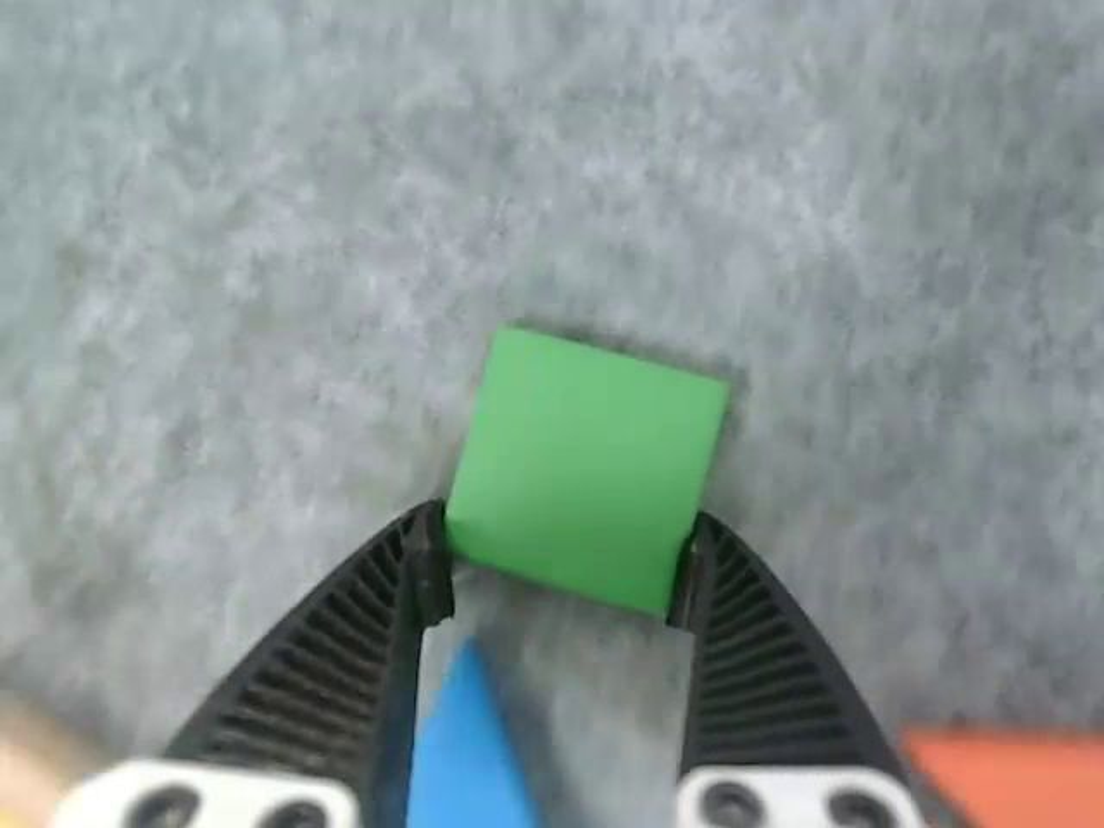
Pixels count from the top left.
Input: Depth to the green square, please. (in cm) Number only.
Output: 11.4
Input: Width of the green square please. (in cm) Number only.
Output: 3.5
